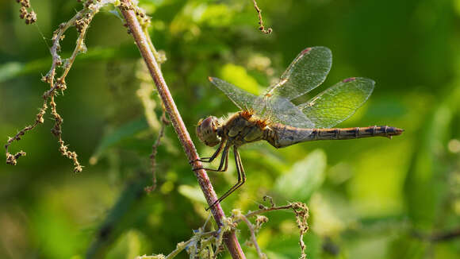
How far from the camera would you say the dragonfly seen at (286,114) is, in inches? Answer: It's 5.7 inches away.
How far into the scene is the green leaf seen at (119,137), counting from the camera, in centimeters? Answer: 14.5 centimeters from the camera.
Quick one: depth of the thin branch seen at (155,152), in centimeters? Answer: That's 12.0 centimeters.
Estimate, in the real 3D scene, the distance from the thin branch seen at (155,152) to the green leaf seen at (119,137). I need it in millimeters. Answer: About 27 millimeters, straight-line.
